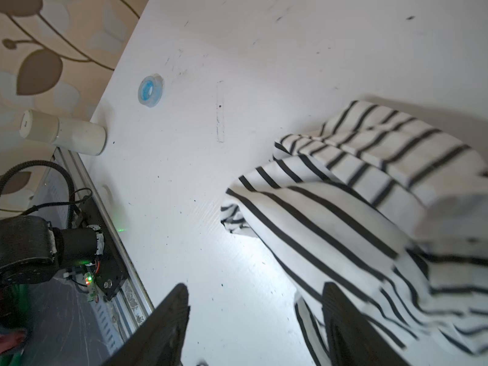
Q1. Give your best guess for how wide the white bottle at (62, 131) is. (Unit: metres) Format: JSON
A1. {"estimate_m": 0.054}

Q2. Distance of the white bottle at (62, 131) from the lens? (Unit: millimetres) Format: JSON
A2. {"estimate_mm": 380}

